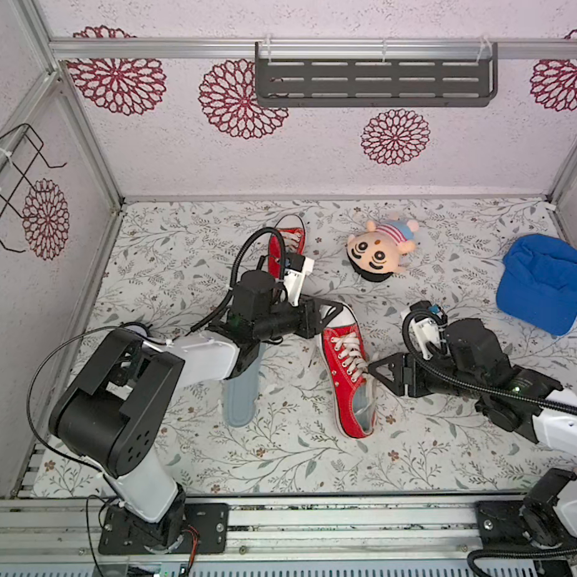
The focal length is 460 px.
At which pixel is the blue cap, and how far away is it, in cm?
(544, 284), 102.3 cm
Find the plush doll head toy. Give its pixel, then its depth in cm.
(374, 254), 101.7 cm
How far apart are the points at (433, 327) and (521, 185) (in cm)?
69.7
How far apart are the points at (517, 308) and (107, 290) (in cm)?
92.2
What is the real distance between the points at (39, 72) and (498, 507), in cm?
118.5
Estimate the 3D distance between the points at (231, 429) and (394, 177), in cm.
74.7
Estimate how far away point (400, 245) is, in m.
1.063
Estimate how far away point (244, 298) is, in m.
0.717
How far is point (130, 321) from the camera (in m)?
0.993
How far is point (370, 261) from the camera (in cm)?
101.8
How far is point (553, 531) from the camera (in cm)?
65.9
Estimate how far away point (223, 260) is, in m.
1.115
